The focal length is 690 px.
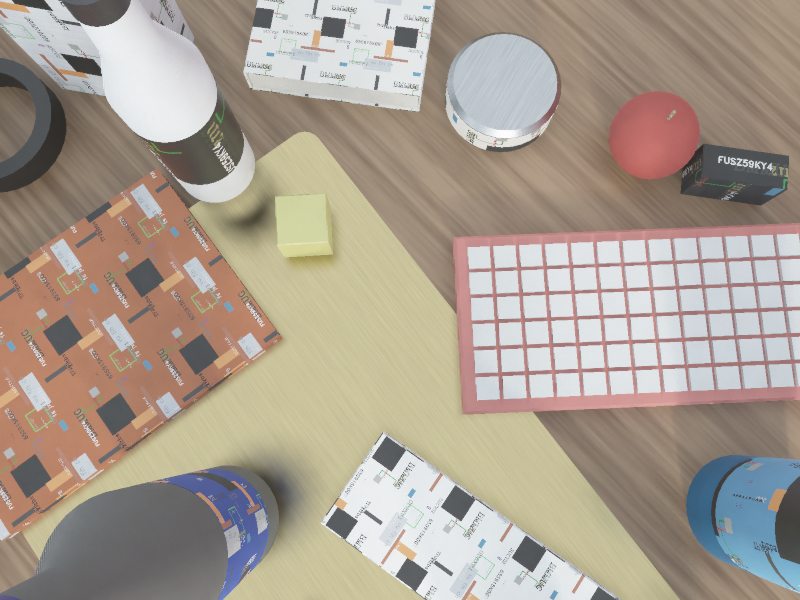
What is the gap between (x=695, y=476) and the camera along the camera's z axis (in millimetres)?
496

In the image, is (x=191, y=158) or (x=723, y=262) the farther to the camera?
(x=723, y=262)

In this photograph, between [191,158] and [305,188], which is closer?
[191,158]

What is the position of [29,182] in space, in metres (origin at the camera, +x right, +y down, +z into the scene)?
(-0.284, -0.090, 0.532)

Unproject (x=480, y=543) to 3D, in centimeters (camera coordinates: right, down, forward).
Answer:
(4.9, 15.0, 42.6)

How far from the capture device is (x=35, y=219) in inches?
20.83

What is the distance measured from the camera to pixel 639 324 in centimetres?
49.9

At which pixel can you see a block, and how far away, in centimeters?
[303, 225], 49.1 centimeters

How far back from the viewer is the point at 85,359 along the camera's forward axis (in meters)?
0.497

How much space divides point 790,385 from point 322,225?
1.148ft

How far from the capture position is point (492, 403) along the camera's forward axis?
49.1 cm

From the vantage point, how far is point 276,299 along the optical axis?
1.700 feet

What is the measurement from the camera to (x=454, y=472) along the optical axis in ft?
1.629

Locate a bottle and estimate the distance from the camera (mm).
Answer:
[168,98], 383 mm

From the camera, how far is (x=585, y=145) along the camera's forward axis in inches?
21.31

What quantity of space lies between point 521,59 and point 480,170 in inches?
3.39

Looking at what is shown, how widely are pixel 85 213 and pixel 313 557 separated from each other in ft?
1.011

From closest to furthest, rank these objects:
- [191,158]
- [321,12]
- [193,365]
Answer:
1. [191,158]
2. [193,365]
3. [321,12]

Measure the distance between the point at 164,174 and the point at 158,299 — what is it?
0.102m
